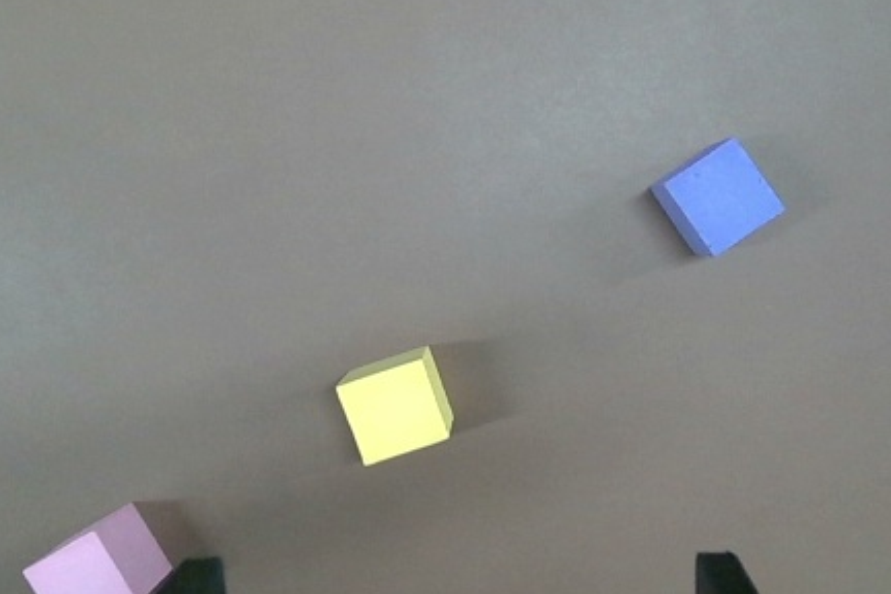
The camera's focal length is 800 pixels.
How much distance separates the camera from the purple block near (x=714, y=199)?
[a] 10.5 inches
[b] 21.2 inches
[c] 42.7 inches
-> b
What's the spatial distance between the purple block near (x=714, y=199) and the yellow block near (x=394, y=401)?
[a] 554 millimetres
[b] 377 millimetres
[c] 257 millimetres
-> c
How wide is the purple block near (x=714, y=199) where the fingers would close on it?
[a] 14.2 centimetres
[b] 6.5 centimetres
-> b
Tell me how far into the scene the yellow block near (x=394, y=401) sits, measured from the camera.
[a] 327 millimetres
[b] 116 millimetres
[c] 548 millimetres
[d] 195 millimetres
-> c
